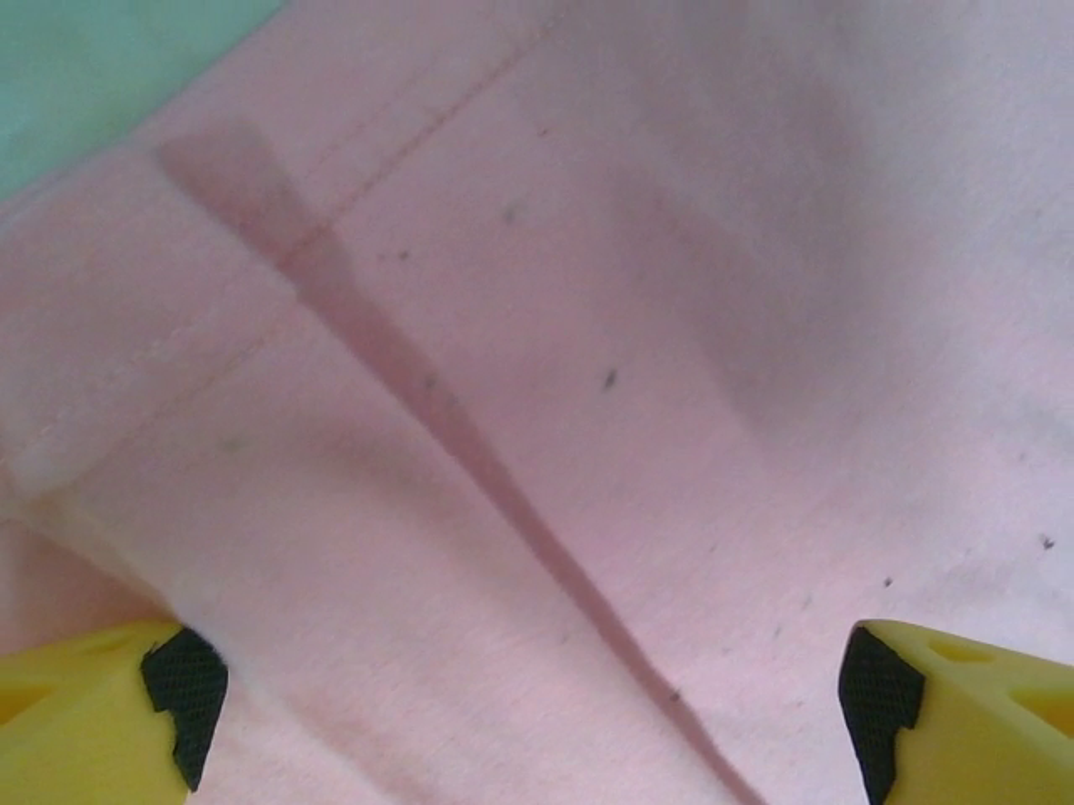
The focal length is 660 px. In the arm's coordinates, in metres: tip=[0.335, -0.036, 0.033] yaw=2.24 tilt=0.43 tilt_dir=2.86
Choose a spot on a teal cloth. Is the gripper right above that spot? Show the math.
Teal cloth: pixel (88, 66)
Going straight down, the gripper lands at: (487, 583)
Gap right in the image ≈ -0.051 m
Gap up in the image ≈ 0.077 m
Image right, in the arm's axes = (cos(yaw), sin(yaw)) = (cos(2.24), sin(2.24)) = (-0.620, 0.784)
Image up, in the arm's axes = (-sin(yaw), cos(yaw)) = (-0.784, -0.620)
Move = gap right × image right + gap up × image up = -0.051 × (-0.620, 0.784) + 0.077 × (-0.784, -0.620) = (-0.029, -0.088) m
New position = tip + move = (0.335, -0.036) + (-0.029, -0.088) = (0.306, -0.124) m
Distance to move = √((-0.029)² + (-0.088)²) = 0.093 m
Lined up (within 0.02 m)? 0.093 ≥ 0.02, so no
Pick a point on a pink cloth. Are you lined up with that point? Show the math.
Pink cloth: pixel (521, 368)
Going straight down, the gripper lands at: (487, 583)
Gap right in the image ≈ 0.006 m
Gap up in the image ≈ 0.036 m
Image right, in the arm's axes = (cos(yaw), sin(yaw)) = (cos(2.24), sin(2.24)) = (-0.620, 0.784)
Image up, in the arm's axes = (-sin(yaw), cos(yaw)) = (-0.784, -0.620)
Move = gap right × image right + gap up × image up = 0.006 × (-0.620, 0.784) + 0.036 × (-0.784, -0.620) = (-0.032, -0.018) m
New position = tip + move = (0.335, -0.036) + (-0.032, -0.018) = (0.303, -0.054) m
Distance to move = √((-0.032)² + (-0.018)²) = 0.037 m
Lined up (within 0.02 m)? 0.037 ≥ 0.02, so no
